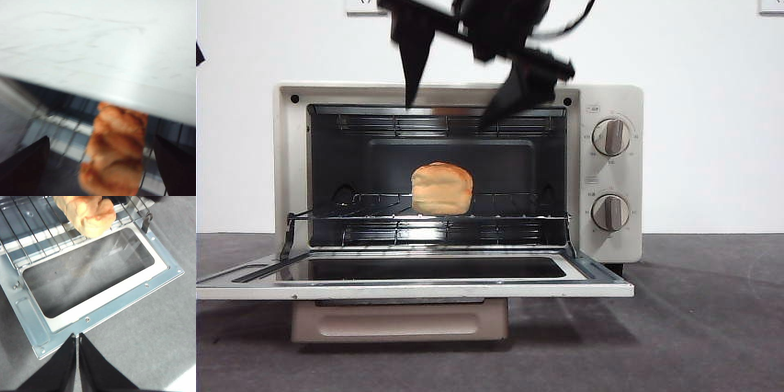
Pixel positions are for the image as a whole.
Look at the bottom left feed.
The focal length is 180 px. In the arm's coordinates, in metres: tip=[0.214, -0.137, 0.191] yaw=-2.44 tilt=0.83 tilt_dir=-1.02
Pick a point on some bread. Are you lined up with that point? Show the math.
Bread: at (87, 214)
Where the gripper would land if it went straight down: (61, 360)
Error right in the image ≈ 0.022 m
Error up in the image ≈ 0.176 m
Image right, in the arm's axes = (cos(yaw), sin(yaw)) = (cos(-2.44), sin(-2.44)) = (-0.764, -0.645)
Image up, in the arm's axes = (-sin(yaw), cos(yaw)) = (0.645, -0.764)
Move = error right * image right + error up * image up = 0.022 * (-0.764, -0.645) + 0.176 * (0.645, -0.764) = (0.097, -0.149) m
Goal = tip + move = (0.214, -0.137) + (0.097, -0.149) = (0.311, -0.286) m
Distance to move = sqrt(0.097^2 + (-0.149)^2) = 0.178 m
Lined up (within 0.02 m)? 0.178 >= 0.02, so no
